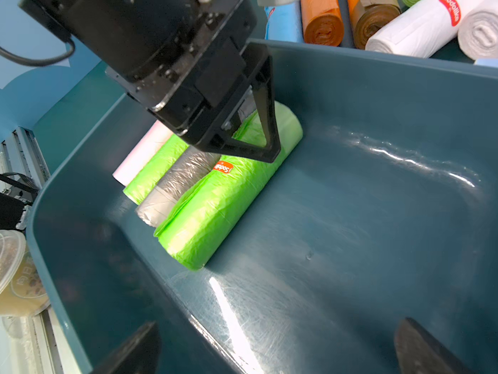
If the arm adds an item to the left end of the row formed by the bright green roll at (205, 216) and the blue roll at (283, 27), which one does it go next to, the bright green roll at (205, 216) or the blue roll at (283, 27)?
The bright green roll

Suppose the image is rotated so its right edge becomes the top edge. Would the bright green roll at (205, 216) be below or above the blue roll at (283, 27)?
Below

